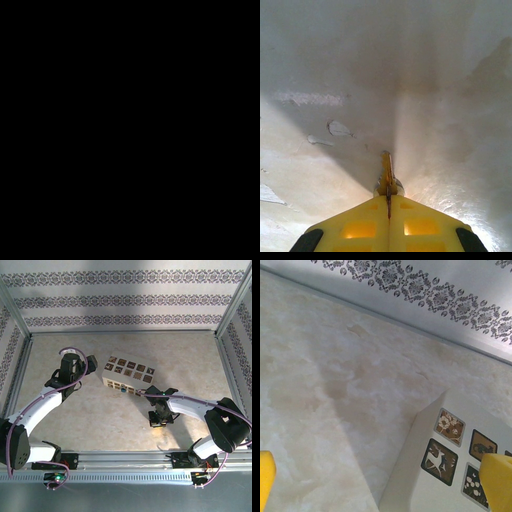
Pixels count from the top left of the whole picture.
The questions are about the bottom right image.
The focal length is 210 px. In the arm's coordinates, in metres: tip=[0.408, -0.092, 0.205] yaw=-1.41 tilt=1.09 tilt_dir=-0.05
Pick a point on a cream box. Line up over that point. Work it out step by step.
Cream box: pixel (418, 480)
Going straight down, the gripper lands at: (314, 500)
Error right in the picture ≈ 0.088 m
Error up in the picture ≈ 0.014 m
Picture right, in the arm's axes = (cos(yaw), sin(yaw)) = (cos(-1.41), sin(-1.41)) = (0.160, -0.987)
Picture up, in the arm's axes = (-sin(yaw), cos(yaw)) = (0.987, 0.160)
Move = error right × picture right + error up × picture up = 0.088 × (0.160, -0.987) + 0.014 × (0.987, 0.160) = (0.028, -0.085) m
Target = tip + move = (0.408, -0.092) + (0.028, -0.085) = (0.436, -0.177) m
Length of the move = √(0.028² + (-0.085)²) = 0.089 m
Lined up already (within 0.02 m)? 0.089 ≥ 0.02, so no
